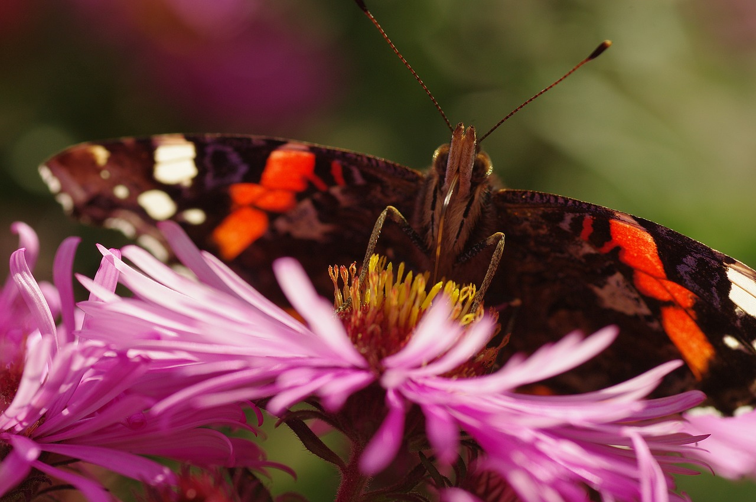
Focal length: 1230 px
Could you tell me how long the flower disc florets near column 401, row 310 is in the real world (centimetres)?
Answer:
About 1.3 cm.
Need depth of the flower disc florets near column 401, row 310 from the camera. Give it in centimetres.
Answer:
About 9.1 cm.
